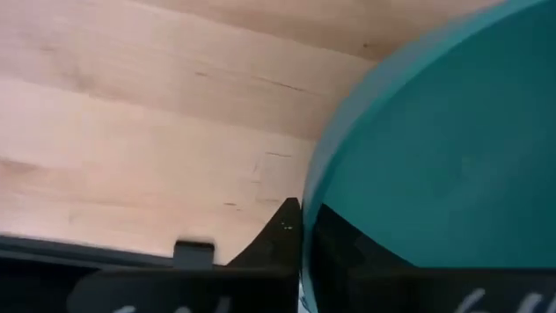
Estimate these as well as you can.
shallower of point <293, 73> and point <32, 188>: Point <293, 73>
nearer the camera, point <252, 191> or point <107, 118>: Point <107, 118>
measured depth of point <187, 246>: 7.4 inches
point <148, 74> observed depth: 5.4 inches
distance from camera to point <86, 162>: 6.2 inches
